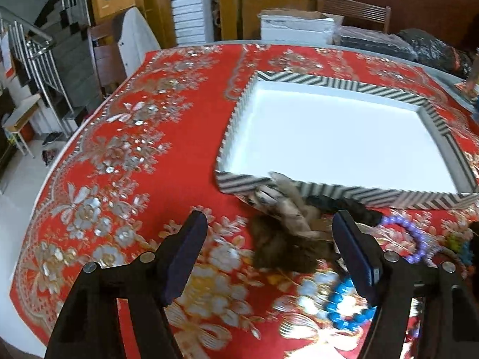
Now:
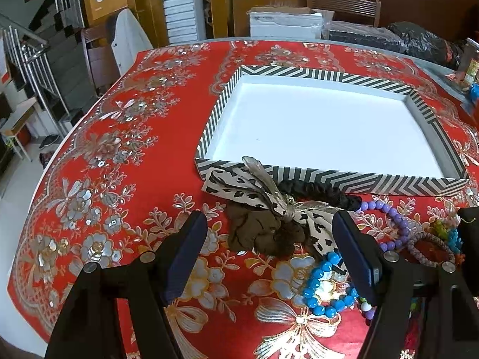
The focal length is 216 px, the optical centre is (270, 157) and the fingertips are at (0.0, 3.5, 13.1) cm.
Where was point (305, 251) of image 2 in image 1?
[328, 267]
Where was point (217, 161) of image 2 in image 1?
[240, 175]
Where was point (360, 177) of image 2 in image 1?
[382, 193]
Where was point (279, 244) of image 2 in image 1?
[303, 259]
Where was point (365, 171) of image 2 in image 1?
[388, 187]
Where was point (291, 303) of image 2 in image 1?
[314, 318]
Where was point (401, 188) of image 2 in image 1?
[419, 202]
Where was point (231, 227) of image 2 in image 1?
[254, 243]
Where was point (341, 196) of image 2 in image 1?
[365, 212]
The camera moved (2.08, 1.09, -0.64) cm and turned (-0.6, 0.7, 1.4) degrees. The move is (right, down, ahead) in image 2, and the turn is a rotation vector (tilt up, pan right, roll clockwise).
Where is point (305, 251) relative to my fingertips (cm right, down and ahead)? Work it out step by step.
Match in image 1: (328, 267)
Lens distortion: too large to triangulate
Depth by eye ≈ 17.9 cm
Right of the camera ≈ 3.1 cm
Down from the camera ≈ 8.4 cm
Offset = (right, down, depth) - fingertips = (3.1, 8.4, 17.9) - (0.0, 3.5, 13.1) = (3.1, 4.9, 4.8) cm
Between the fingers? no
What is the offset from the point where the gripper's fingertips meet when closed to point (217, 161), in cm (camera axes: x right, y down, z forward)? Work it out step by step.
Match in image 1: (240, 175)
Lens distortion: small
Corrected for the turn = (240, 175) rotated by (0.6, -0.7, -1.4) degrees = (238, 174)
Disparity in x = 238 - 217 = 21 px
Pixels from centre = 238 - 270 = -32 px
Depth = (focal length · move right - pixels from centre · move ahead) / disparity = (216 · 2.08 - (-32) · (-0.64)) / 21 = (449.28 - 20.48) / 21 = 428.8 / 21 = 20.4 cm
Right of the camera ≈ -5.1 cm
Down from the camera ≈ 0.5 cm
Offset = (right, down, depth) - fingertips = (-5.1, 0.5, 20.4) - (0.0, 3.5, 13.1) = (-5.1, -3.0, 7.3) cm
Between the fingers? no
